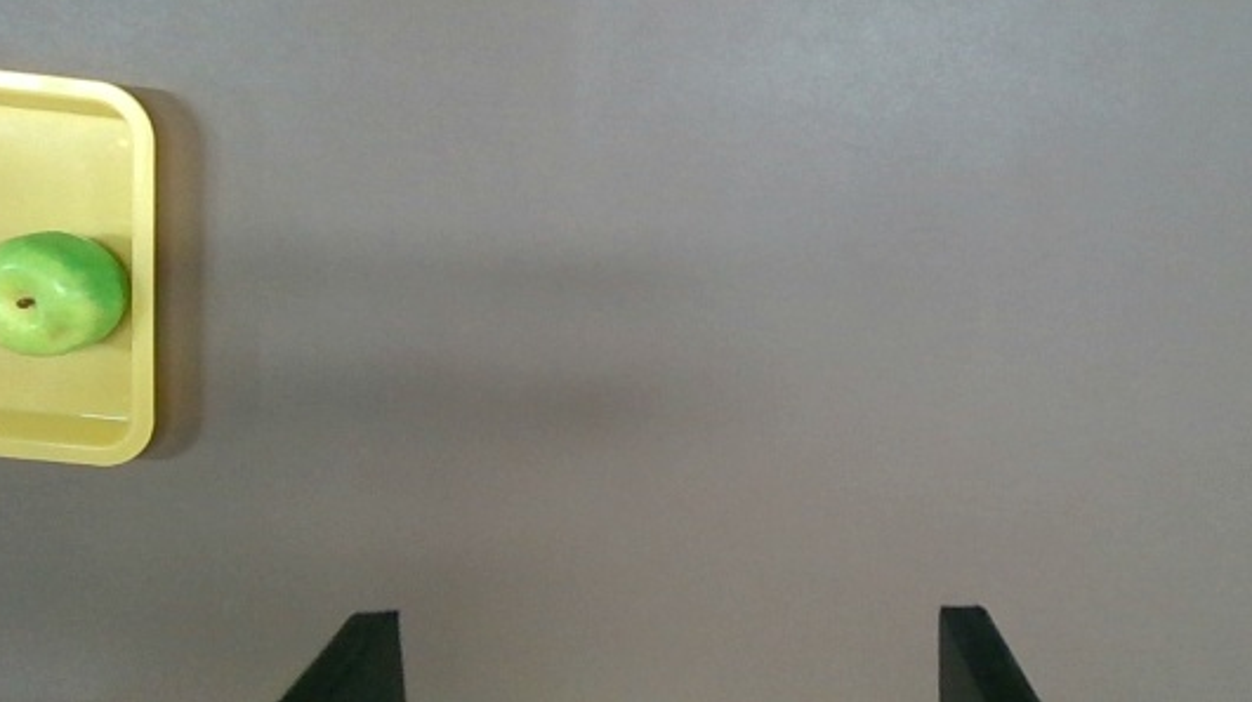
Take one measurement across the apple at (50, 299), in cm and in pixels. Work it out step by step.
True span ≈ 8.0 cm
Endpoints: (50, 232), (50, 354)
Span in the image = 354 − 232 = 122 px
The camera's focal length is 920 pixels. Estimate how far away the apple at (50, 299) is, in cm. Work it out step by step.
Depth = focal length × true span / span in the image = 920 × 8.0 / 122 = 60.3 cm
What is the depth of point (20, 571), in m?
0.68
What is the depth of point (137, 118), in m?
0.59
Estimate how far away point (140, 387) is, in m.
0.62
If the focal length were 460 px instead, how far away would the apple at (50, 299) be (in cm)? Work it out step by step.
Depth = focal length × true span / span in the image = 460 × 8.0 / 122 = 30.2 cm
